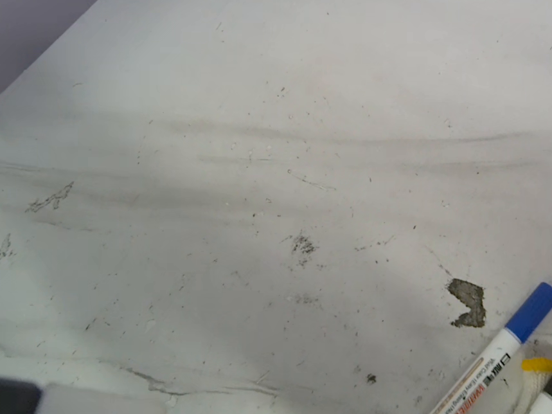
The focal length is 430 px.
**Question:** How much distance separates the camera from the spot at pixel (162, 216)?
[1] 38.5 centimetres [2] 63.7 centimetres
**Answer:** 1

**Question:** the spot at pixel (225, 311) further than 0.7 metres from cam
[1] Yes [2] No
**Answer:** 2

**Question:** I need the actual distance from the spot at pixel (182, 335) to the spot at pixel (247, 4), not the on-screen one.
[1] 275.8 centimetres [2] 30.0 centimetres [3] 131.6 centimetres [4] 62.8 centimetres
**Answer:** 2

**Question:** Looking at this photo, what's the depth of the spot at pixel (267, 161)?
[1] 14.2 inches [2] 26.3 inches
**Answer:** 1

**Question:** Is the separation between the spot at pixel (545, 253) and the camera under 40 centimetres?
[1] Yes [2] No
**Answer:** 1

